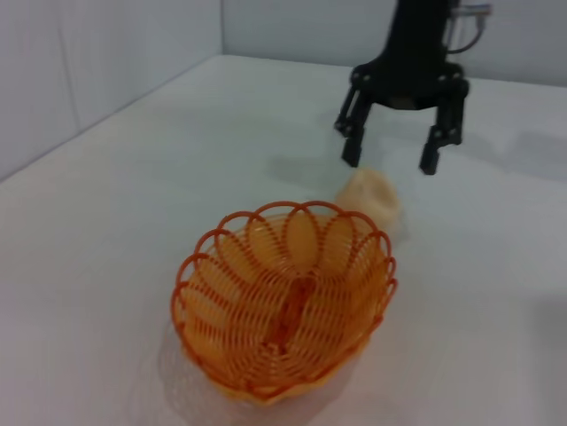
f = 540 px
[request] what's the real distance the spot at pixel (31, 185) to the spot at pixel (543, 197)
[reply] About 533 mm.
[request] what's the real distance the spot at pixel (115, 51) to the spot at pixel (31, 332)
[reply] About 433 mm.
[request] what's the real distance the spot at pixel (252, 157) to the spot at pixel (563, 81)
[reply] About 576 mm.
[request] Is it the case that the spot at pixel (31, 332) is closer to the camera than the spot at pixel (115, 51)? (yes/no)
[reply] Yes.
[request] Please tell me the depth of the spot at pixel (31, 185) as seen from the camera.
[reply] About 566 mm.
[request] Depth difference? the spot at pixel (563, 81) vs. the spot at pixel (543, 197).
[reply] About 317 mm.
